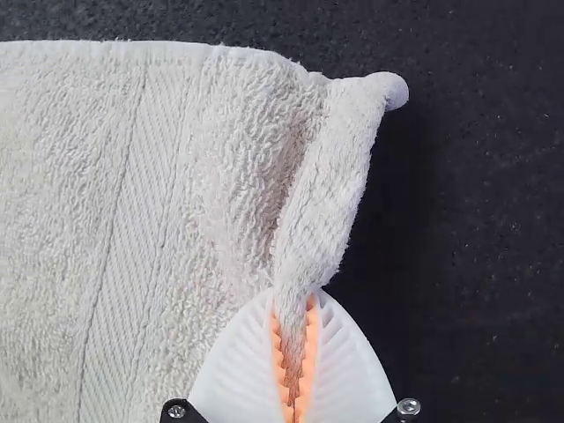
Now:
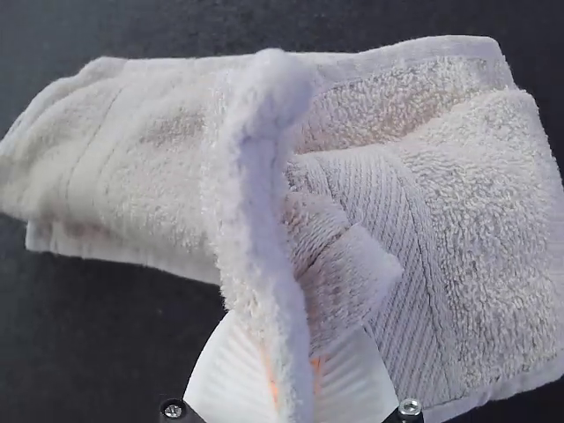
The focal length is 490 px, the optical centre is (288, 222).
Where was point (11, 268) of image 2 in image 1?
out of view
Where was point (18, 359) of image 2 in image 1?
out of view
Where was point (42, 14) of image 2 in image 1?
out of view
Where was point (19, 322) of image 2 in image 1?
out of view
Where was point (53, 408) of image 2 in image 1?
out of view
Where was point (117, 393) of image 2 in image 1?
out of view
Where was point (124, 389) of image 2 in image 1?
out of view
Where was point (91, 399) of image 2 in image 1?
out of view
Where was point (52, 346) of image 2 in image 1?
out of view
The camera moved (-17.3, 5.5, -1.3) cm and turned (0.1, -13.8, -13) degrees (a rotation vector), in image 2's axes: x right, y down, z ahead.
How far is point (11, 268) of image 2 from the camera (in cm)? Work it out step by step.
Same point in image 1: out of view, so can't triangulate
Depth by eye ≈ 25.8 cm
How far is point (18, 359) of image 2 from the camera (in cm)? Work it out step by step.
Same point in image 1: out of view, so can't triangulate
Depth by eye ≈ 24.5 cm
